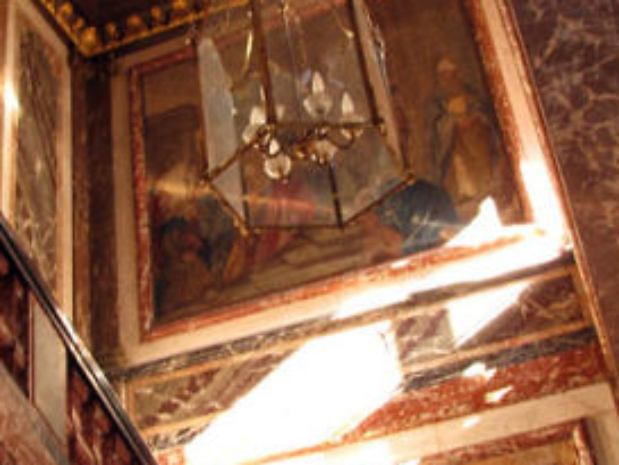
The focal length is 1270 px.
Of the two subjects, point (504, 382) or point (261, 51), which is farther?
point (504, 382)

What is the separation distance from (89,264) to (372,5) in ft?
9.23

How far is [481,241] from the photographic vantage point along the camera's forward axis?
8.04 m

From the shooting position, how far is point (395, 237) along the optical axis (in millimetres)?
8301

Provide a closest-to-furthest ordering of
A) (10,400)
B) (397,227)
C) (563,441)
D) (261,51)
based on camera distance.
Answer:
(10,400)
(261,51)
(563,441)
(397,227)

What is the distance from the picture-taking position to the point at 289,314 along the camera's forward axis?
8.13 meters

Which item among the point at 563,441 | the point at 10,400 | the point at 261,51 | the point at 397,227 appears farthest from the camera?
the point at 397,227

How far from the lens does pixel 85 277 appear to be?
8.77 metres

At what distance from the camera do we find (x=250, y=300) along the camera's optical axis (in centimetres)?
831

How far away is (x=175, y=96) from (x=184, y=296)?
179cm

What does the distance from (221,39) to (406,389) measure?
2736 mm

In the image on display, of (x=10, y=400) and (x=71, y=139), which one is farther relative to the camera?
(x=71, y=139)

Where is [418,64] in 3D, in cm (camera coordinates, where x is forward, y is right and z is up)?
(897, 76, 118)

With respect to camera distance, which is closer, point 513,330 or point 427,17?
point 513,330

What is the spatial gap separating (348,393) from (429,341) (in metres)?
0.58

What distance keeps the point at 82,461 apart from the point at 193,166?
16.4 feet

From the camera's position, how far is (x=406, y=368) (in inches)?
298

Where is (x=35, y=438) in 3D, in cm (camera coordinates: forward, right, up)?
(406, -89, -67)

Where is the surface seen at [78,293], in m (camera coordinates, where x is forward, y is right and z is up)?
(8.56, -1.58, -0.42)

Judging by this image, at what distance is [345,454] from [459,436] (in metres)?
0.66

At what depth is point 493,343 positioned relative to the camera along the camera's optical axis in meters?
7.49

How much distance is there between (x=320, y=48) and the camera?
18.3ft

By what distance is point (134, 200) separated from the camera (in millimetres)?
9177
